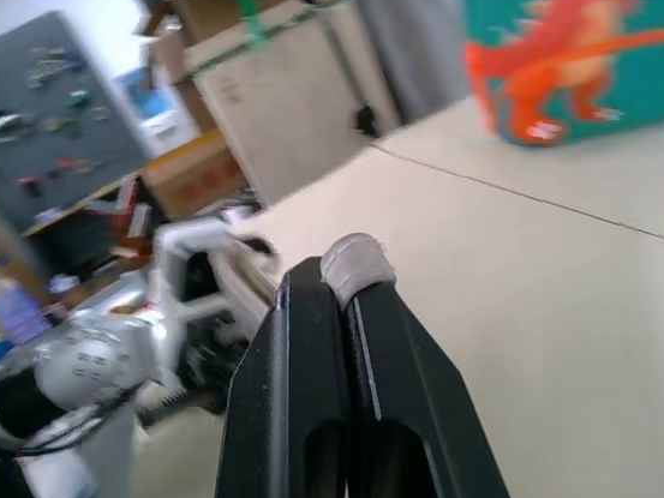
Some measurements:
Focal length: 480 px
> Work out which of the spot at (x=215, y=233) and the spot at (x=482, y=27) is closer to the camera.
spot at (x=215, y=233)
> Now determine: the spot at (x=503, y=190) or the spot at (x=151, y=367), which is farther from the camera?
spot at (x=503, y=190)
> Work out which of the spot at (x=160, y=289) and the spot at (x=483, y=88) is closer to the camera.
spot at (x=160, y=289)
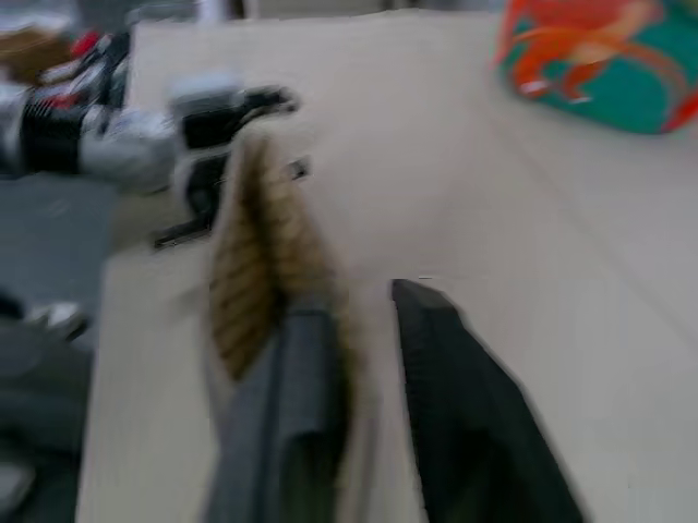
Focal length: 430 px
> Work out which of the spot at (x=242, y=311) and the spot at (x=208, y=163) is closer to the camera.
spot at (x=242, y=311)
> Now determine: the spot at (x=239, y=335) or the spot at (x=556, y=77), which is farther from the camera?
spot at (x=556, y=77)
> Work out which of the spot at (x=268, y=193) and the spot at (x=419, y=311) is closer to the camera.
spot at (x=419, y=311)
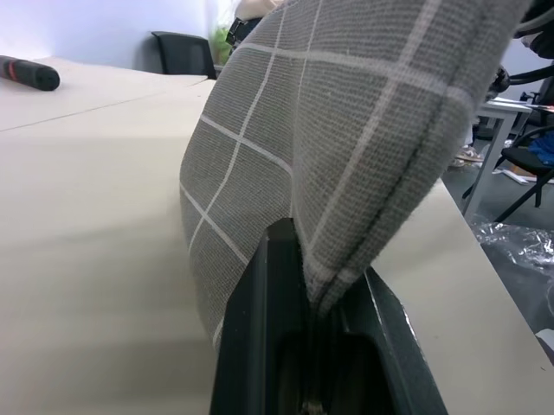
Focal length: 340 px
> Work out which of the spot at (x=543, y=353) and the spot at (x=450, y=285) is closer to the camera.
spot at (x=543, y=353)
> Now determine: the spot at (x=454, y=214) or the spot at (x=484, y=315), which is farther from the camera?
spot at (x=454, y=214)
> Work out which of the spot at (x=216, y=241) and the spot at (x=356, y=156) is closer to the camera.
spot at (x=356, y=156)
